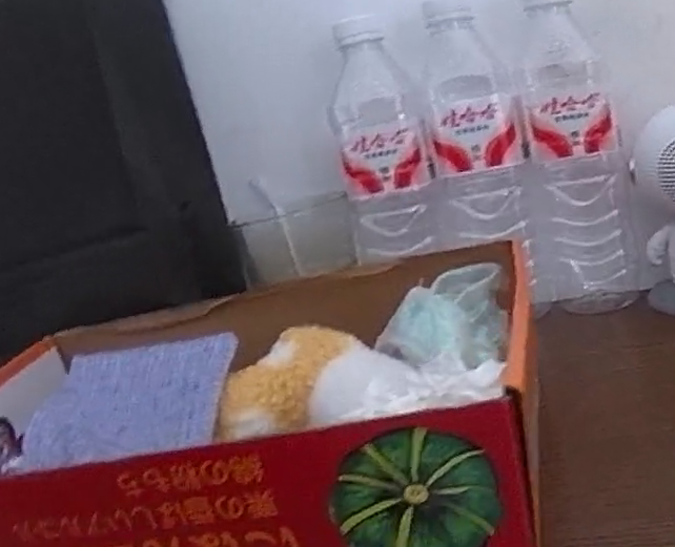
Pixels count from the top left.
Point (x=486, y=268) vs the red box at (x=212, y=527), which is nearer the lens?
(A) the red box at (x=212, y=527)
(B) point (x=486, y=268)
A

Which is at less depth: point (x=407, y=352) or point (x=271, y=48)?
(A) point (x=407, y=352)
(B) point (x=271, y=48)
A

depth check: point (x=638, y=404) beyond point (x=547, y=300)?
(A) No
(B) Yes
A

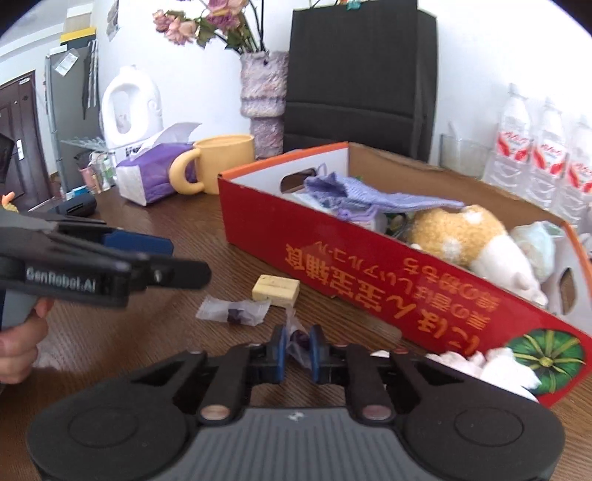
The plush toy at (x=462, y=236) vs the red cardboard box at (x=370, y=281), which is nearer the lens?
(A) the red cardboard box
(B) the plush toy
A

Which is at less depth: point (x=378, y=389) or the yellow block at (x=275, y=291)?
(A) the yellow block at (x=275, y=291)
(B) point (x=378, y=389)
B

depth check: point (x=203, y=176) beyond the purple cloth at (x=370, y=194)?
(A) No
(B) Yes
B

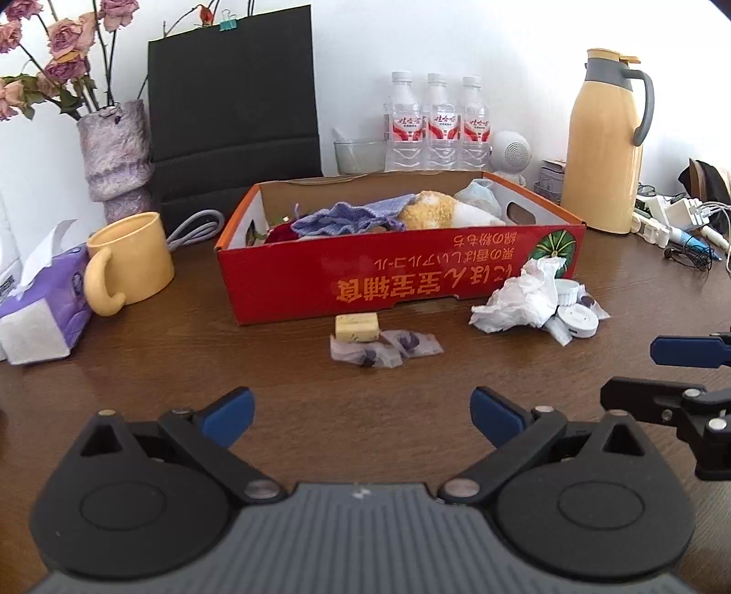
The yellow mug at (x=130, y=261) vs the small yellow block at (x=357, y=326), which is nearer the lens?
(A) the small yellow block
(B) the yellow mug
A

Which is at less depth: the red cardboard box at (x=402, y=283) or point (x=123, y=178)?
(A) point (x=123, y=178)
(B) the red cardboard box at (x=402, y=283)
B

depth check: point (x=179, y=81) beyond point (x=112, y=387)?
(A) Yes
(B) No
A

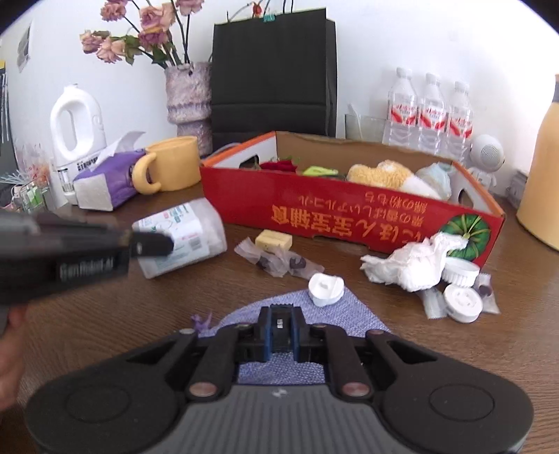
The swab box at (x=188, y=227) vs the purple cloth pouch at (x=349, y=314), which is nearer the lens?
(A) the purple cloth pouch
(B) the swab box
A

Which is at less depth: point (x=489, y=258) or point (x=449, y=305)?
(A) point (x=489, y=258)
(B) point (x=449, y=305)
B

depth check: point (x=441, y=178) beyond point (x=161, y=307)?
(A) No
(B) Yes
B

